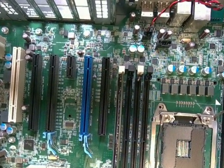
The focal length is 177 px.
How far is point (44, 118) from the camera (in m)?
0.212
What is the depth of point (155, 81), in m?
0.209
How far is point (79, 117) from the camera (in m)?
0.211
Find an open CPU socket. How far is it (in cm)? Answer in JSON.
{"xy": [183, 148], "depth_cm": 20.6}
